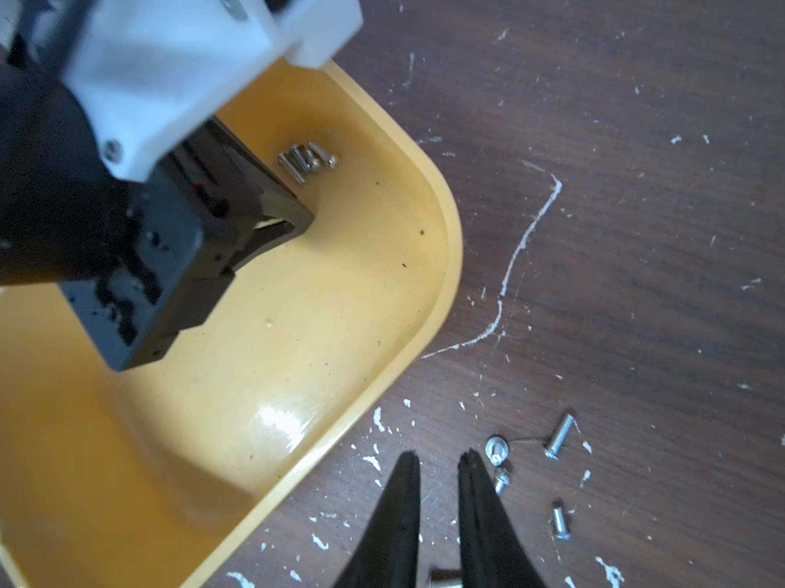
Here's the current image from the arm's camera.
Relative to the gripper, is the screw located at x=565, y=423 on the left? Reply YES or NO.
NO

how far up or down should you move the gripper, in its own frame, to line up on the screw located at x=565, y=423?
1.8 in down

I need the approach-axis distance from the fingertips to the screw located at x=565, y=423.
2.4 in

